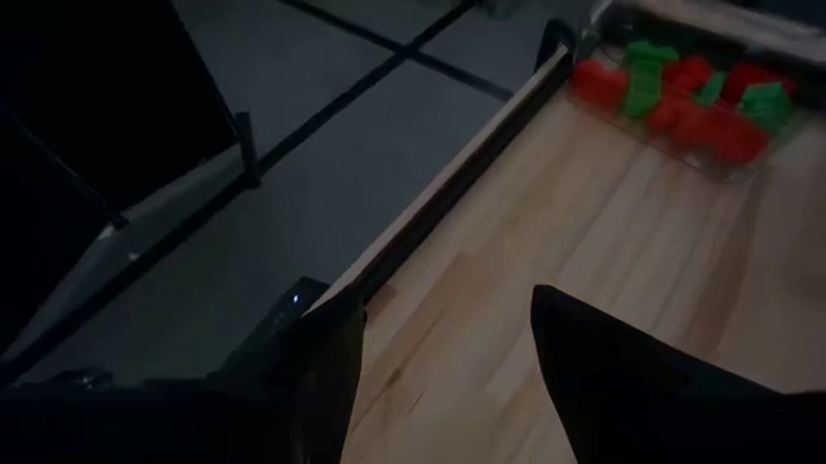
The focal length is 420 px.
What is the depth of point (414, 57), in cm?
198.4
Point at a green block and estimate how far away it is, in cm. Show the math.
Location: (640, 52)
Endpoints: (626, 51), (678, 53)
Apparent size = √((678 − 626)² + (53 − 51)²) = 52 px
Actual size ≈ 6.2 cm
Distance from the camera = focal length × actual size / apparent size = 420 × 6.2 / 52 = 50.1 cm
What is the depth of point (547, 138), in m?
0.511
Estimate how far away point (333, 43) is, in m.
2.084
